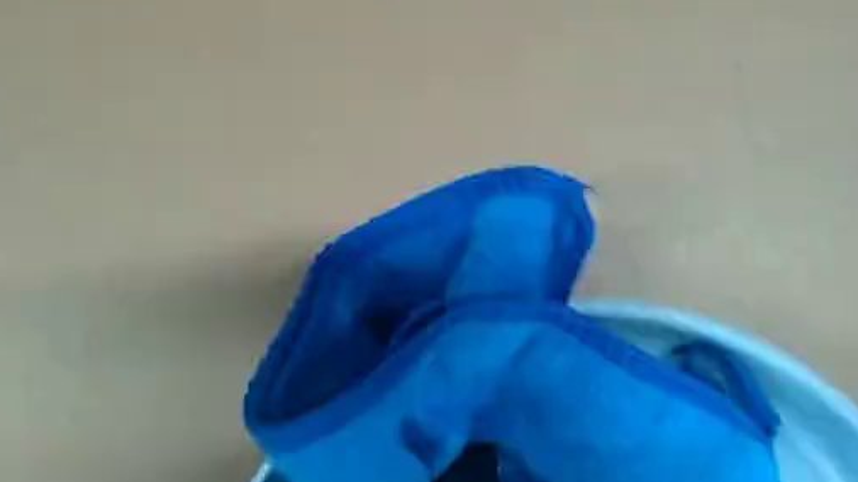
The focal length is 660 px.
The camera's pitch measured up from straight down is 6 degrees.
